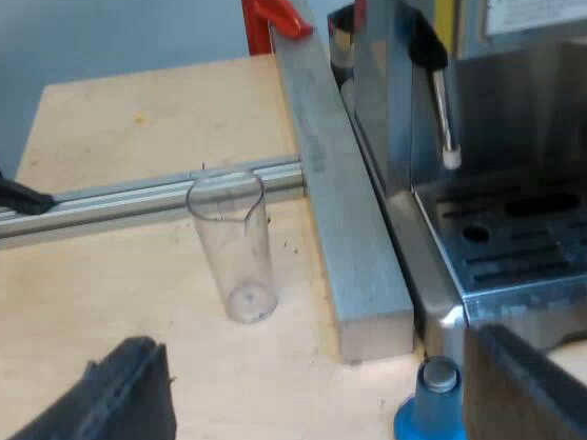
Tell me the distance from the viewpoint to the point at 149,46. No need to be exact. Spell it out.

Ninety-four centimetres

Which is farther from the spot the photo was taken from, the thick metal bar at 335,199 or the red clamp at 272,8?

The red clamp

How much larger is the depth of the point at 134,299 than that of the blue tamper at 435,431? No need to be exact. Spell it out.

Fourteen centimetres

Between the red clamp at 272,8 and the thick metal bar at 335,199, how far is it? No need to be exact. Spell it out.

Thirty-four centimetres

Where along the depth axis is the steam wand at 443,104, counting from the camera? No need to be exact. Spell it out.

Forty-four centimetres

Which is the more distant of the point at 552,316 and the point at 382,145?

The point at 382,145

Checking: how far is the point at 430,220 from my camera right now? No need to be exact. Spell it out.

Forty-six centimetres

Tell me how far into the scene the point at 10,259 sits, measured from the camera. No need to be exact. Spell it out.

Fifty-six centimetres

